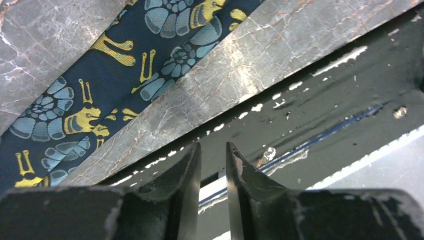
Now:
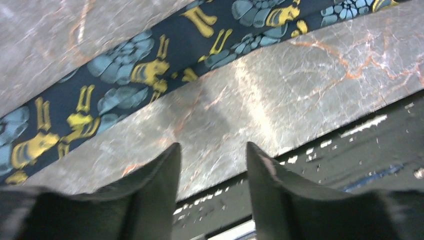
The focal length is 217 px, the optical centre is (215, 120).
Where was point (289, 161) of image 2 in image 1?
[253, 110]
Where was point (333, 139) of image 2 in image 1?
[303, 80]
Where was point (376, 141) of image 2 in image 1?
[354, 79]
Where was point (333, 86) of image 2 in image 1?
[300, 10]
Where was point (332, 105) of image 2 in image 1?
[301, 35]
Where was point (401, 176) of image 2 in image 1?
[380, 117]
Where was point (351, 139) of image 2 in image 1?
[325, 78]
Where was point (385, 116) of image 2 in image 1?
[365, 48]
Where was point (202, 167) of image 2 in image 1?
[146, 124]
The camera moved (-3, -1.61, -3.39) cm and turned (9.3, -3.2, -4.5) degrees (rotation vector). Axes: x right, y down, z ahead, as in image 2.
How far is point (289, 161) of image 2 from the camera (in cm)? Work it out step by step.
In image 1: (253, 110)
Lens distortion: small
Corrected for the turn = (253, 110) rotated by (-9.3, 3.2, 4.5) degrees = (265, 149)
Shift in x = 265 − 289 = -24 px
Pixels from centre = 265 − 215 = 50 px
Depth = (focal length × move right − pixels from centre × move ahead) ÷ shift = (217 × (-3) − 50 × (-3.39)) ÷ (-24) = (-651 − (-169.5)) ÷ (-24) = -481.5 ÷ (-24) = 20.1 cm
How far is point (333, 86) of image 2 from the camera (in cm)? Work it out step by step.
In image 1: (300, 10)
Lens distortion: small
Corrected for the turn = (300, 10) rotated by (-9.3, 3.2, 4.5) degrees = (315, 56)
Shift in y = 56 − 86 = -30 px
Pixels from centre = 56 − 120 = -64 px
Depth = (focal length × move down − pixels from centre × move ahead) ÷ shift = (217 × (-1.61) − (-64) × (-3.39)) ÷ (-30) = (-349.37 − 216.96) ÷ (-30) = -566.33 ÷ (-30) = 18.9 cm
